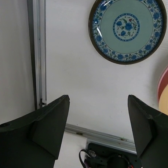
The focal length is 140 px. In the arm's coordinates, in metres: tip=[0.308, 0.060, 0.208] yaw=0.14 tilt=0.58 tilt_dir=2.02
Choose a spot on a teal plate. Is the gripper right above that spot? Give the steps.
Teal plate: pixel (127, 26)
Spot straight below the gripper: (116, 63)
Error right in the picture ≈ 0.020 m
Error up in the picture ≈ 0.073 m
Picture right, in the arm's axes = (cos(yaw), sin(yaw)) = (cos(0.14), sin(0.14)) = (0.990, 0.140)
Picture up, in the arm's axes = (-sin(yaw), cos(yaw)) = (-0.140, 0.990)
Move = error right · picture right + error up · picture up = 0.020 · (0.990, 0.140) + 0.073 · (-0.140, 0.990) = (0.010, 0.075) m
New position = tip + move = (0.308, 0.060) + (0.010, 0.075) = (0.318, 0.135) m
Distance to move = √(0.010² + 0.075²) = 0.076 m
Lined up (within 0.02 m)? 0.076 ≥ 0.02, so no
